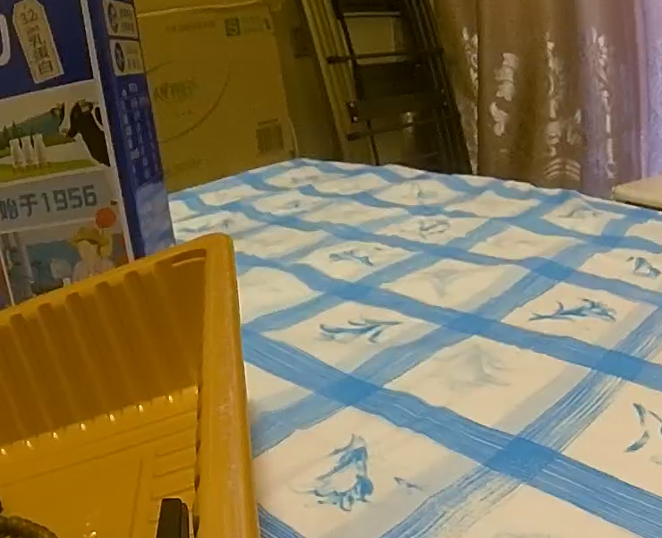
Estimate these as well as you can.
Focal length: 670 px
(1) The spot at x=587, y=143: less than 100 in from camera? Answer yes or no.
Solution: Yes.
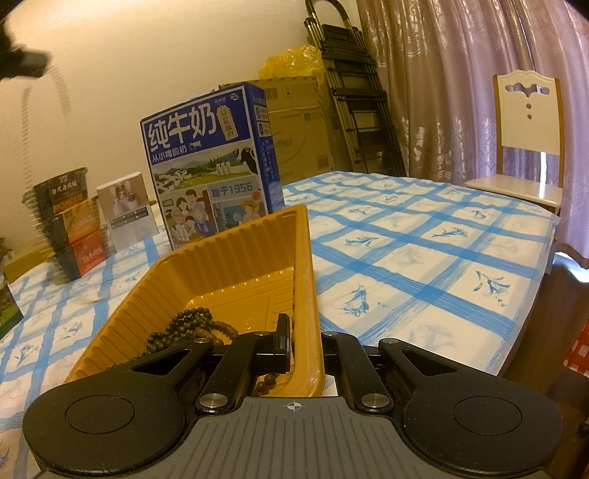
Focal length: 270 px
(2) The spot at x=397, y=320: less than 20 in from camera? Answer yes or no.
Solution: Yes.
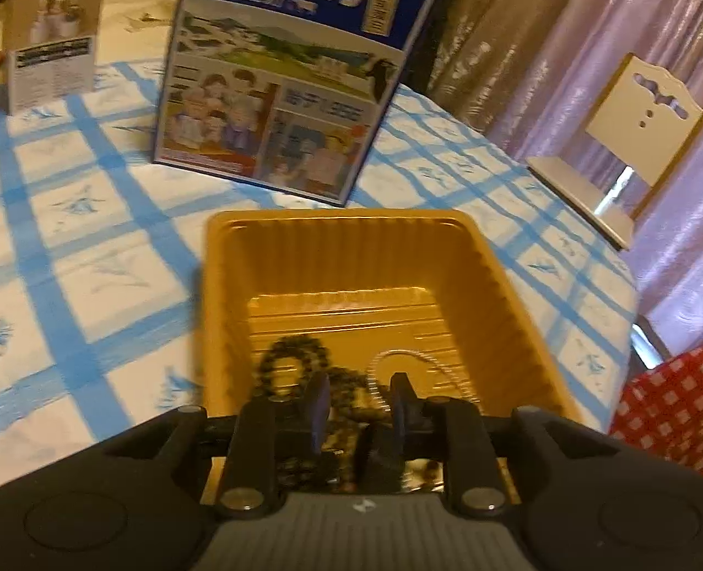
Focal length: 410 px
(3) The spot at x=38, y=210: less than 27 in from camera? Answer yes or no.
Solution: Yes.
